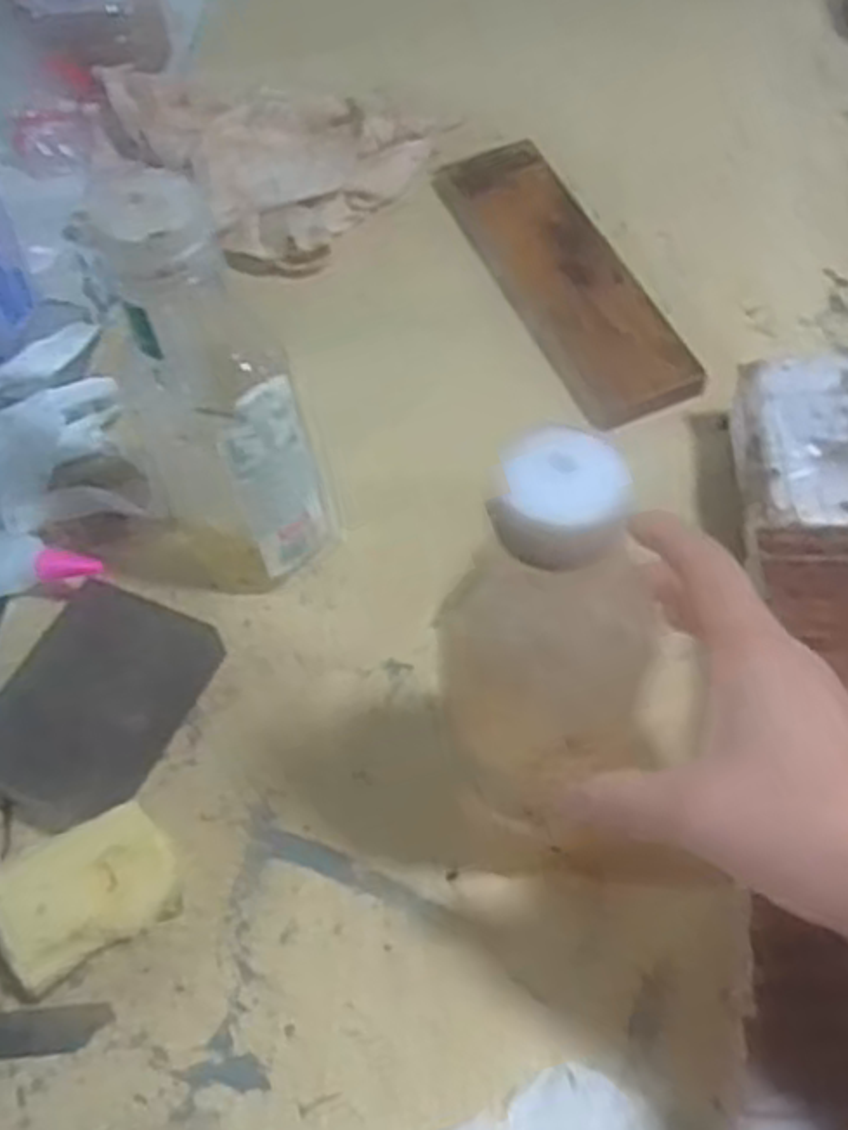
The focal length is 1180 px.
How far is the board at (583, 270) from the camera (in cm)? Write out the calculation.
Opposite edges: (474, 154), (657, 412)
Actual span ≈ 17.6 cm
Span in pixels = √((657 - 474)² + (412 - 154)²) = 316 px
Depth = focal length × actual span / span in pixels = 1180 × 17.6 / 316 = 65.7 cm
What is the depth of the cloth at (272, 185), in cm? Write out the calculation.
Opposite edges: (101, 85), (449, 128)
Actual span ≈ 20.9 cm
Span in pixels = √((449 - 101)² + (128 - 85)²) = 351 px
Depth = focal length × actual span / span in pixels = 1180 × 20.9 / 351 = 70.3 cm
